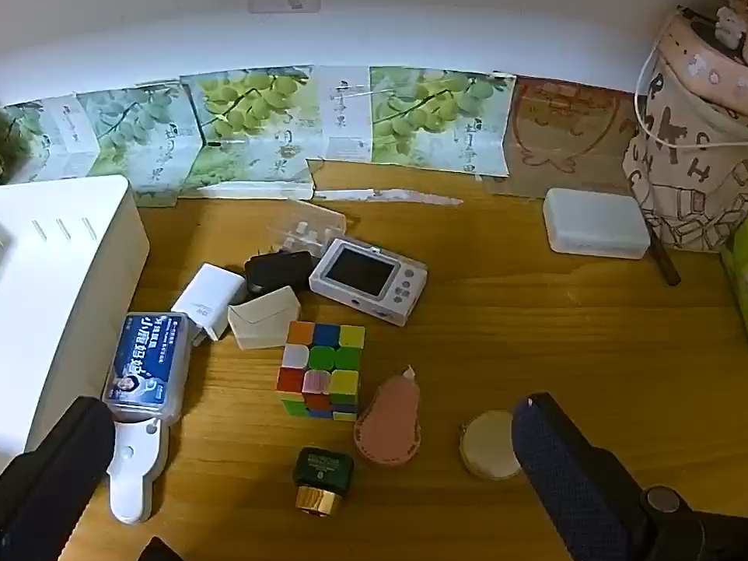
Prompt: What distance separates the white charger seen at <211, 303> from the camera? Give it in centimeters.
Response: Approximately 39.6 centimeters.

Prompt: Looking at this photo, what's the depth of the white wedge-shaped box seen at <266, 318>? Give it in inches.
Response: It's about 15.2 inches away.

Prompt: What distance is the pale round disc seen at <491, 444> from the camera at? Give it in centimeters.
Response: Roughly 31.1 centimeters from the viewpoint.

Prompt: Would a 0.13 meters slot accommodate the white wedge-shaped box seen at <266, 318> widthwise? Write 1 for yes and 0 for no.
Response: 1

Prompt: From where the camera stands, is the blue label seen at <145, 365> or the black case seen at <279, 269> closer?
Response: That's the blue label.

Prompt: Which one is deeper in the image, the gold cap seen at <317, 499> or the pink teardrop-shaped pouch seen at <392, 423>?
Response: I think the pink teardrop-shaped pouch.

